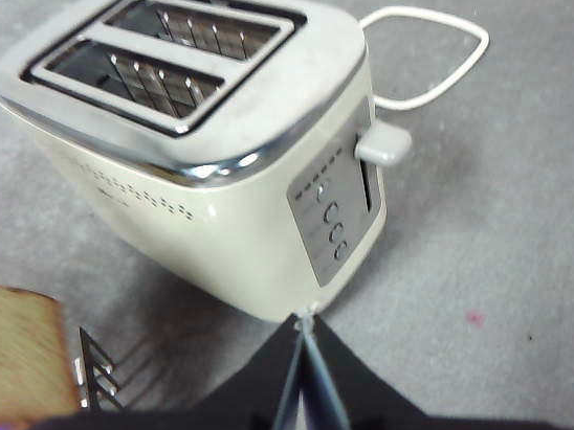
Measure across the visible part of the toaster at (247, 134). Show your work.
Physical size ≈ 28.8 cm
Endpoints: (57, 16), (384, 220)
Apparent size = √((384 − 57)² + (220 − 16)²) = 385 px
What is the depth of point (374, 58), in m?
0.55
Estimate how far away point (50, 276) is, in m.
0.45
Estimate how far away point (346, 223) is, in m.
0.32
